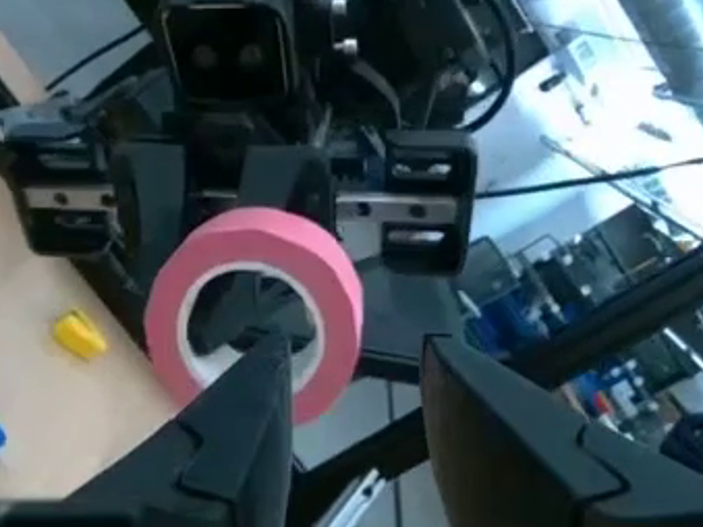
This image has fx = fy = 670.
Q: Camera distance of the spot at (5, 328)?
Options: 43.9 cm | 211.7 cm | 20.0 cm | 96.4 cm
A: 43.9 cm
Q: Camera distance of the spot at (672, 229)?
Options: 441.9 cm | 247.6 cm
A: 441.9 cm
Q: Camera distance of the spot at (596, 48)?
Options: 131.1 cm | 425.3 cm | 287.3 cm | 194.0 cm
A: 425.3 cm
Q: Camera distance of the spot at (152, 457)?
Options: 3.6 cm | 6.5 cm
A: 6.5 cm
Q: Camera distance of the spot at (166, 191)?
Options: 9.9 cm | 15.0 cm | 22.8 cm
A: 22.8 cm
